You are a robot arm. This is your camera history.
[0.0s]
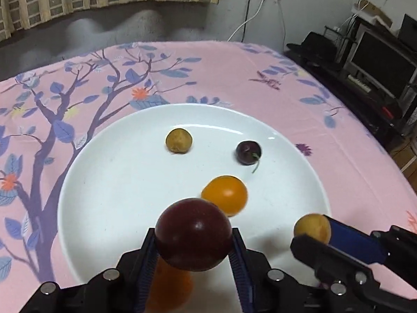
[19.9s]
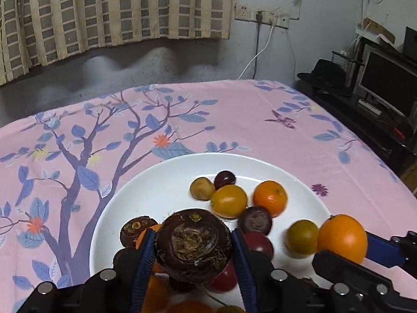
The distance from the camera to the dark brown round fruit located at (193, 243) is 10.3cm.
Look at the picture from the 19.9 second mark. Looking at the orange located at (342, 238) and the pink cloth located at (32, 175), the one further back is the pink cloth.
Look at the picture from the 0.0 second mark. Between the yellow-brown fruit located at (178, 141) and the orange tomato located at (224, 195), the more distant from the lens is the yellow-brown fruit.
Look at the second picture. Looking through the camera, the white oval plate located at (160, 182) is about 25.7cm away.
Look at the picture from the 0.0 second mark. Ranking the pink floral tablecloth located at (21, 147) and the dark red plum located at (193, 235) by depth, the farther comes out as the pink floral tablecloth.
